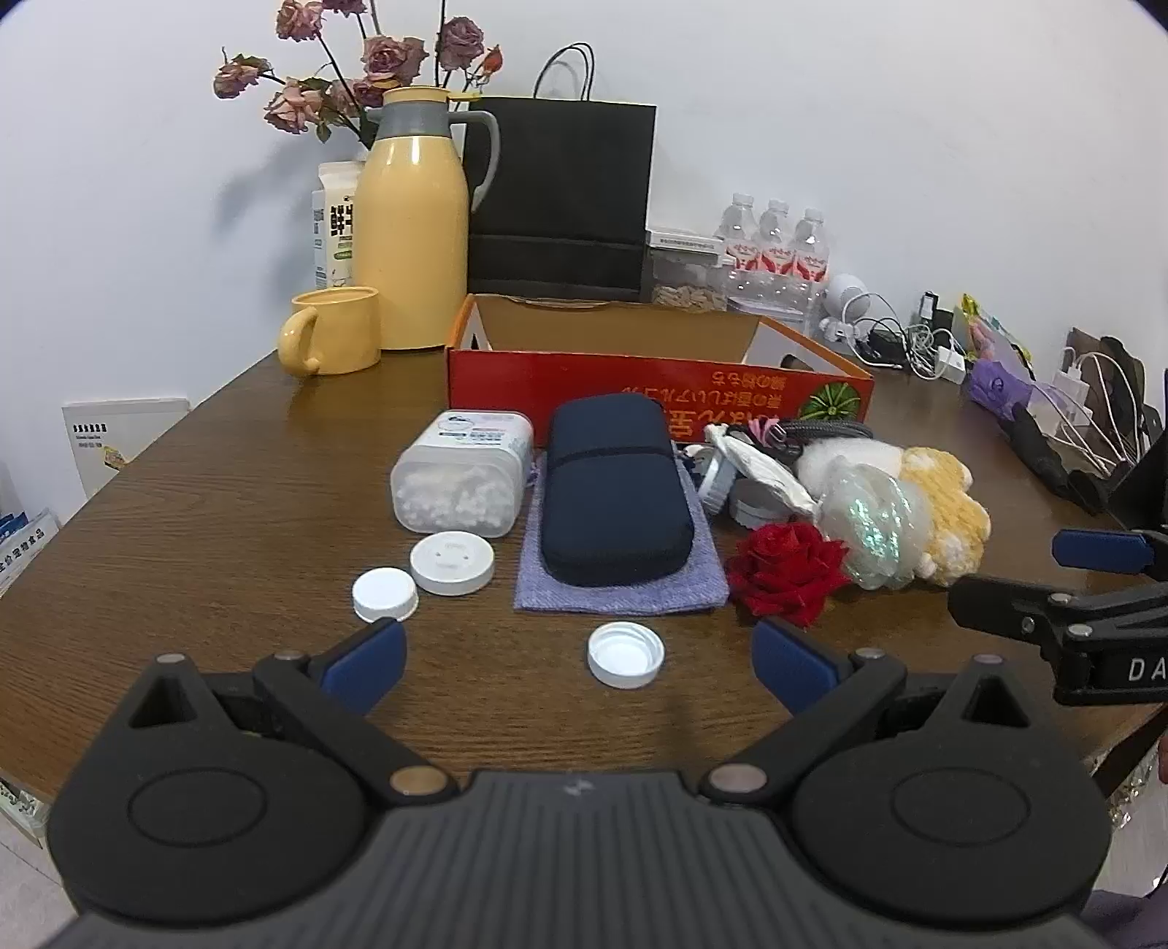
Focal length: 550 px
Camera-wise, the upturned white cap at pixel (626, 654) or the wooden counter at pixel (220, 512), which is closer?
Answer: The upturned white cap is nearer.
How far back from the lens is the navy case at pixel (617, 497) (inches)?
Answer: I'd say 10.5 in.
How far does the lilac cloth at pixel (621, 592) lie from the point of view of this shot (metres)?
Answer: 0.247 m or so.
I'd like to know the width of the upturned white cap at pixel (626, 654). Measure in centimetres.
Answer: Just about 3.2 cm.
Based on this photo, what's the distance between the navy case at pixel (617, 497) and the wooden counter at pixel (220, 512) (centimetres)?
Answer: They're about 24.1 cm apart.
